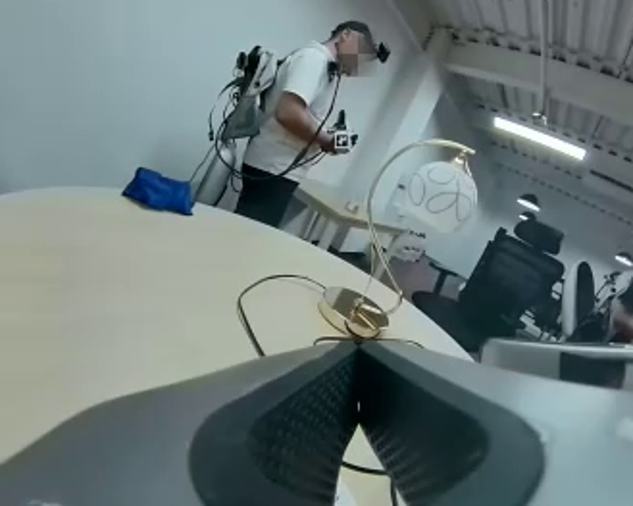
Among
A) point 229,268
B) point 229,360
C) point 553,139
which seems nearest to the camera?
point 229,360

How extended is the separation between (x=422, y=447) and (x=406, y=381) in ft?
0.068

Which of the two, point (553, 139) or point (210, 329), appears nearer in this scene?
point (210, 329)

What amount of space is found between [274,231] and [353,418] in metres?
0.766

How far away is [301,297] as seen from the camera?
1.891 ft

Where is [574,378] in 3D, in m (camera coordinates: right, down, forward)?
(0.124, 0.069, 0.107)

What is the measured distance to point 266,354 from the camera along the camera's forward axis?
1.273 feet

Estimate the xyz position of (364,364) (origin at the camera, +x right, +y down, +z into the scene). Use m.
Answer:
(0.017, 0.042, 0.107)

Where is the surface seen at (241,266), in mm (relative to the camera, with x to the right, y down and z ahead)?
(-147, 28, 578)

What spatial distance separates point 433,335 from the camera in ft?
2.136

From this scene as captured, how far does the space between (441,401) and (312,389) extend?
0.037 m

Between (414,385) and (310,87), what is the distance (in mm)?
1117

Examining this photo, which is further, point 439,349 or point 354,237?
point 354,237

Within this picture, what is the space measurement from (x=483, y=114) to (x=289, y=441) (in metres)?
4.554

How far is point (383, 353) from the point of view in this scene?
3.99 inches

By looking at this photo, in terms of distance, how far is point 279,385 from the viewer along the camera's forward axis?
0.080 m

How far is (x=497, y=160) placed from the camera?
149.79 inches

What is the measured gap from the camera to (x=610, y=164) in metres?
2.631

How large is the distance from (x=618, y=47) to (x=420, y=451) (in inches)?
125.94

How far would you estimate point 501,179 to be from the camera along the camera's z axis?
3.805m

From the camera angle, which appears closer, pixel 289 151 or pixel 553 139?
pixel 289 151

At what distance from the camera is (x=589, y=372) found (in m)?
0.102

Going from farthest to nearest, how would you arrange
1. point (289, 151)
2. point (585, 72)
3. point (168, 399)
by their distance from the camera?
point (585, 72), point (289, 151), point (168, 399)
